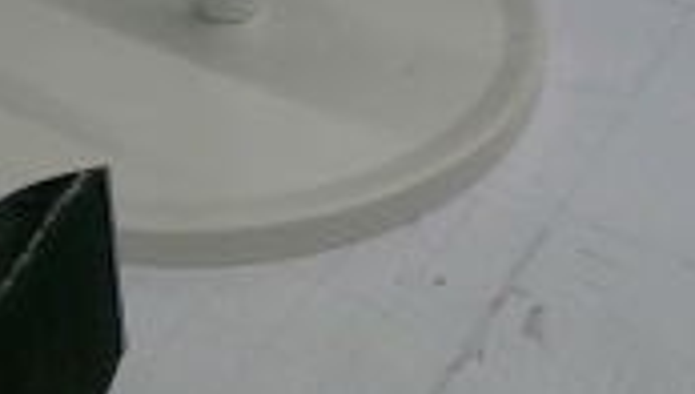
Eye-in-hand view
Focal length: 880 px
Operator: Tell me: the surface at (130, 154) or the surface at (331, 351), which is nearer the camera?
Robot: the surface at (331, 351)
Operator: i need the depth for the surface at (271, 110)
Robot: around 247 millimetres
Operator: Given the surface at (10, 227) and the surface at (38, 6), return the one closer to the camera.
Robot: the surface at (10, 227)
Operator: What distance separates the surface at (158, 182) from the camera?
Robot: around 224 millimetres
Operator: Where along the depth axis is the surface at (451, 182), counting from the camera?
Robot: around 234 millimetres
